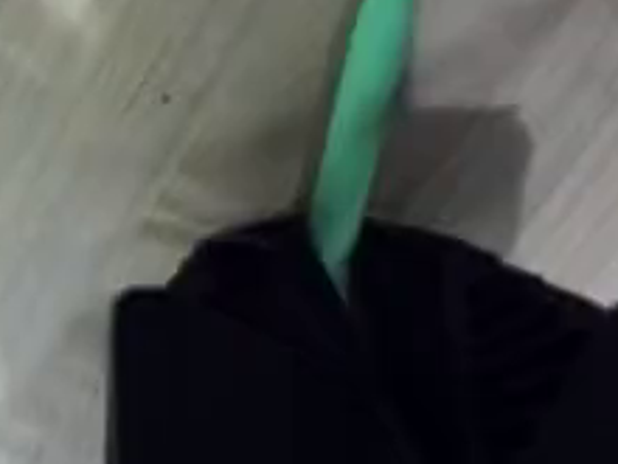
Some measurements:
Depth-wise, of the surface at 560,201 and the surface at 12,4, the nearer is the surface at 12,4.
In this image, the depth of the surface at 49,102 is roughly 7.4 in.
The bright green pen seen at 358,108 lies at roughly 7.8 in from the camera.
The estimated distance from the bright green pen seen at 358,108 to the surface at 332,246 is 1.2 in.
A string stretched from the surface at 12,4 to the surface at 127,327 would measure 2.5 in.
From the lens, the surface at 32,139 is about 7.5 in away.
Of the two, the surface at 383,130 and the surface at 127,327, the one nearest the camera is the surface at 127,327.
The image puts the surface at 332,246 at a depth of 8.3 in.
